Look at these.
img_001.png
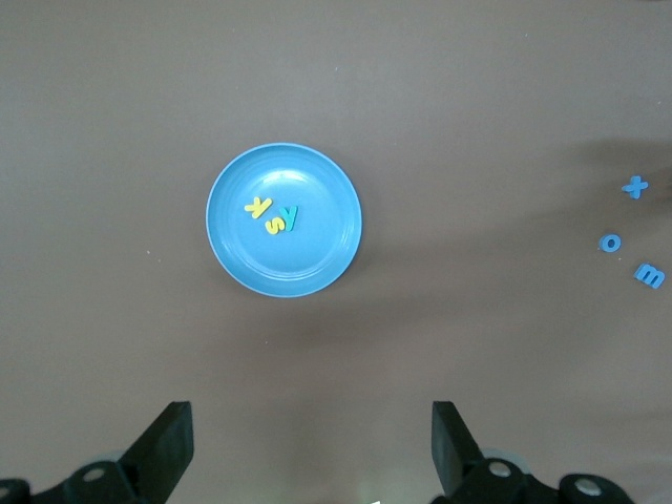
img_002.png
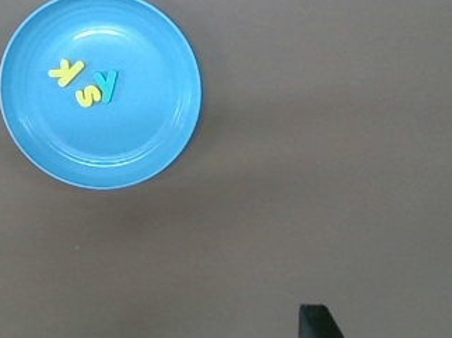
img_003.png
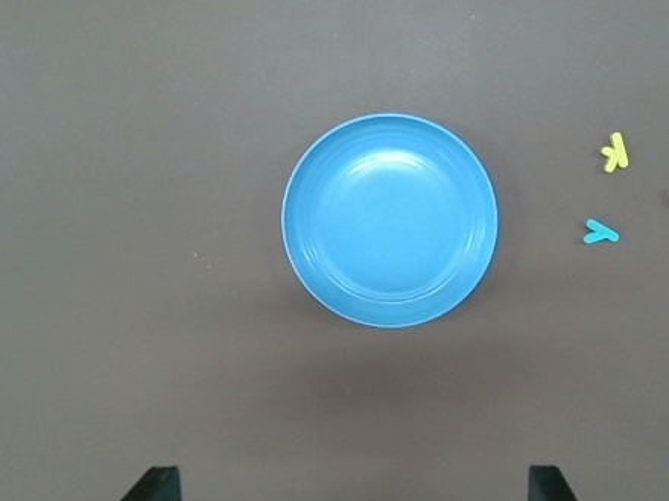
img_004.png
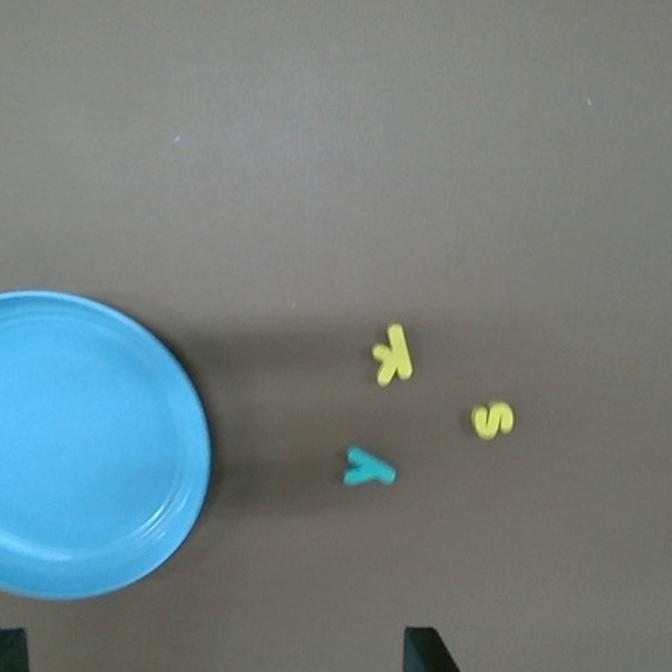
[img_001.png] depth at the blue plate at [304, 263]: 21.5 inches
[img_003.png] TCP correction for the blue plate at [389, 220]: right 0.2 inches, then up 2.4 inches
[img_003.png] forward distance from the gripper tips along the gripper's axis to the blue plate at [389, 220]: 15.8 inches
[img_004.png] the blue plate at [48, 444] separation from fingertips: 10.7 inches
